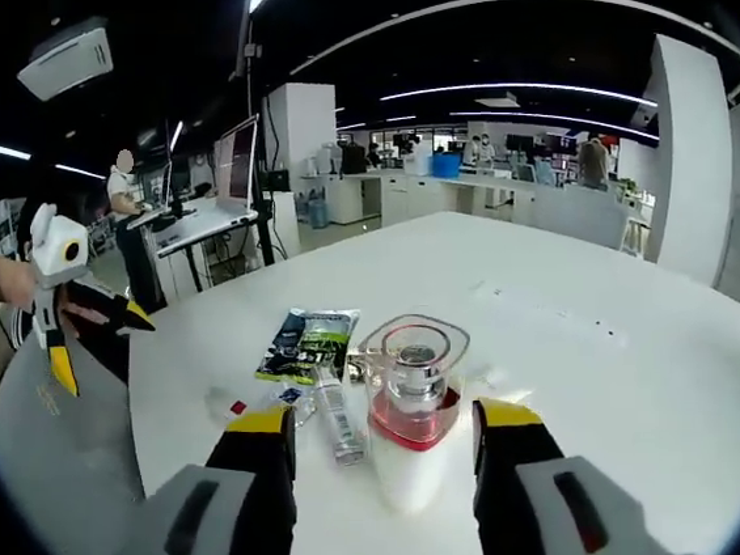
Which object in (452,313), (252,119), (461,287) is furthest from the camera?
(252,119)

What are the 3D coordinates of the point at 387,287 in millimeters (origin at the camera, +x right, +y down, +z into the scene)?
(32, 18, 514)

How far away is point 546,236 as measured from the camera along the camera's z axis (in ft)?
2.555

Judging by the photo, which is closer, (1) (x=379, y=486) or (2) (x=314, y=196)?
(1) (x=379, y=486)

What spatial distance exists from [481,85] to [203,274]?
478.2 centimetres

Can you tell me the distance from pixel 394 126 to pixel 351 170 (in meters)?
2.453

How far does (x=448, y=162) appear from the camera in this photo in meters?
2.589

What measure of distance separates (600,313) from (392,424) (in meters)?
0.470

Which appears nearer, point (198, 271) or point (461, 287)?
point (461, 287)

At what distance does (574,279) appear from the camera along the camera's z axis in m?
0.488

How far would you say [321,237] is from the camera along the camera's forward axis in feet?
10.995

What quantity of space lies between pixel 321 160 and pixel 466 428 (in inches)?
163.68

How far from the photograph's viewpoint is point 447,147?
15.870 feet

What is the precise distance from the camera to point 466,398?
0.260 meters

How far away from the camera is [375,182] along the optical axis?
3724 millimetres

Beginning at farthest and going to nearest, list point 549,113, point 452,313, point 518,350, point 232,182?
point 549,113, point 232,182, point 452,313, point 518,350

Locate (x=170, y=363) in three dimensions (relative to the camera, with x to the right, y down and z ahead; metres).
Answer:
(-0.309, 0.129, 0.328)

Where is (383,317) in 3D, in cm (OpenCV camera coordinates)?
(2.0, 6.1, 42.2)

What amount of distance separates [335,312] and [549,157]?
4.898m

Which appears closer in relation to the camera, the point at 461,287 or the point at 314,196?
the point at 461,287

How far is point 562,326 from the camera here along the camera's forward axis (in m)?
0.349

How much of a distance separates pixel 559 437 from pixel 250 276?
0.644 metres

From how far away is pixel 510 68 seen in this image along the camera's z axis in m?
2.838
